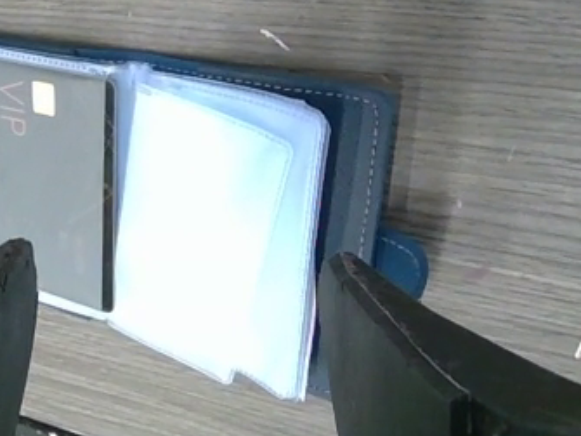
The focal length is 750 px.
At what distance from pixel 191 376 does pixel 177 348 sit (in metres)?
0.03

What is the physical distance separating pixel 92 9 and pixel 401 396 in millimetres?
178

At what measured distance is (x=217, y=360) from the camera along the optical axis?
0.25 m

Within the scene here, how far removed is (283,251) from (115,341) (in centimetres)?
9.9

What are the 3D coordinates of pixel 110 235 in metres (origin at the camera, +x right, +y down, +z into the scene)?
(-0.061, 0.006, 0.247)

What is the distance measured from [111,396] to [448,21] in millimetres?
194

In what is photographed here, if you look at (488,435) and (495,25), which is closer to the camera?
(488,435)

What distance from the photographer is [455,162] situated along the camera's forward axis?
21.6 cm

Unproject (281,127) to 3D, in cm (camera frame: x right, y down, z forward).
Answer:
(-0.3, -2.5, 20.7)

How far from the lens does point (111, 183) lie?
238mm

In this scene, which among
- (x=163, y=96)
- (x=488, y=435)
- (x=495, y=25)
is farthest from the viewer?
(x=163, y=96)

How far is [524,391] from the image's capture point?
8.1 centimetres

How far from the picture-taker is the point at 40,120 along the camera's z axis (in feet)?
0.78

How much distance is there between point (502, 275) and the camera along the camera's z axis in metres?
0.23

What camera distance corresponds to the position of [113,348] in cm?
28.8

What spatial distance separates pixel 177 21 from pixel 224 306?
9.0 centimetres

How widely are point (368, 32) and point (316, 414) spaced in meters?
0.14

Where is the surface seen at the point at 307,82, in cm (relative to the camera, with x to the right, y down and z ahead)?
(0.4, -3.8, 21.2)

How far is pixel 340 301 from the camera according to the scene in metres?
0.13

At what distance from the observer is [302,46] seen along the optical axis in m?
0.21

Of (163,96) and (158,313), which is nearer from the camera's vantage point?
(163,96)

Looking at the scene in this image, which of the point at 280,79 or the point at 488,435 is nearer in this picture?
the point at 488,435

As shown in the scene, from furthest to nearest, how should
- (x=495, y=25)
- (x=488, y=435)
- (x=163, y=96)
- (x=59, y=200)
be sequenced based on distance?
1. (x=59, y=200)
2. (x=163, y=96)
3. (x=495, y=25)
4. (x=488, y=435)
